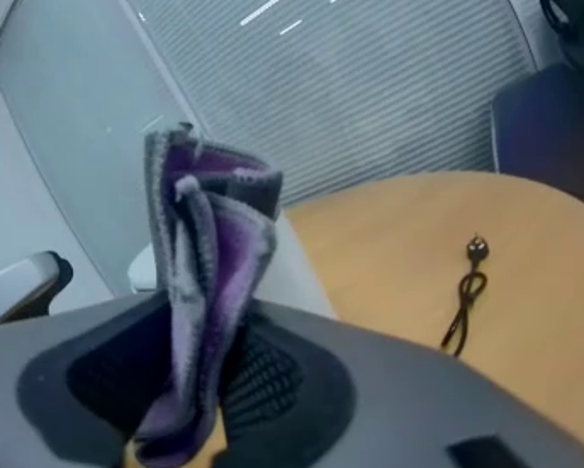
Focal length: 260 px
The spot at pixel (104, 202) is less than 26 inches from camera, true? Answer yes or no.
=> no
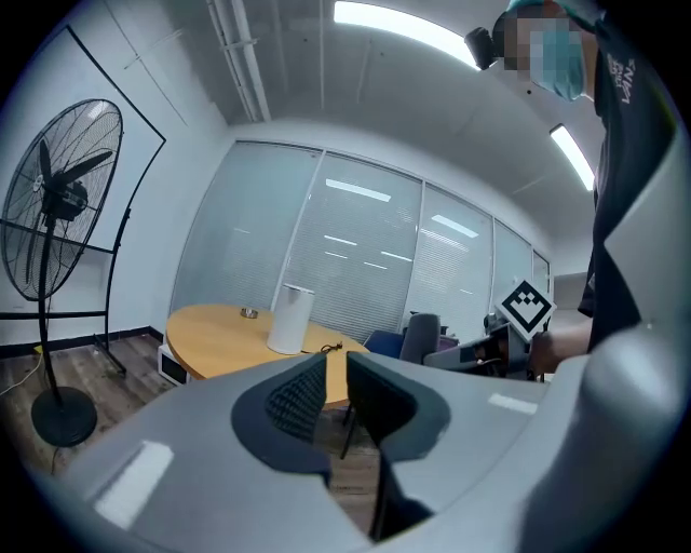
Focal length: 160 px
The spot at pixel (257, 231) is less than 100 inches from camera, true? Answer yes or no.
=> yes
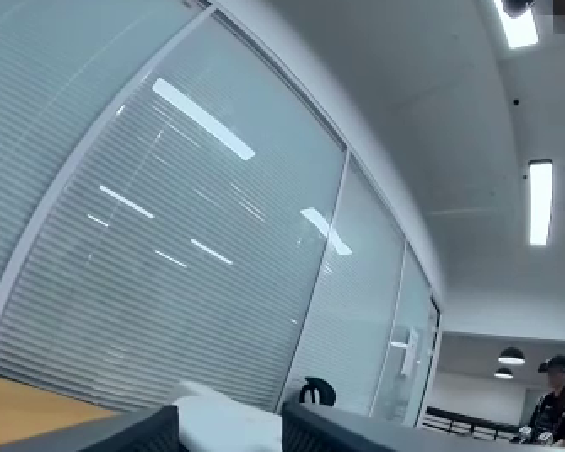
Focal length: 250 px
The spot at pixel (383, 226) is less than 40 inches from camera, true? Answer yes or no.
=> no
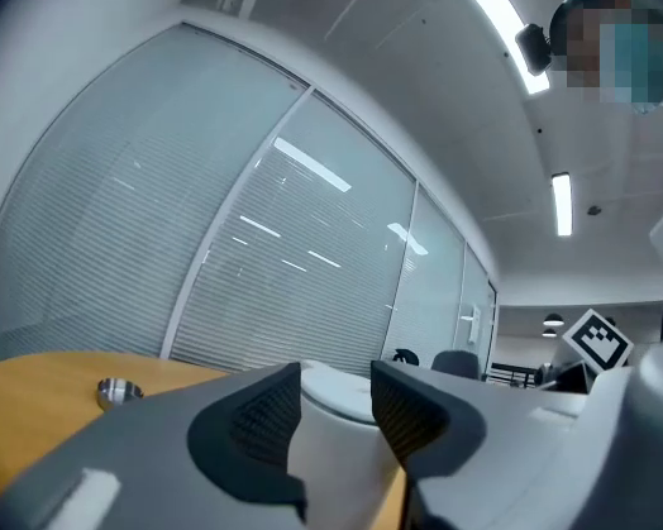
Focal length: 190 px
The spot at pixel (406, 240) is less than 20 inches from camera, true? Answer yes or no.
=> no
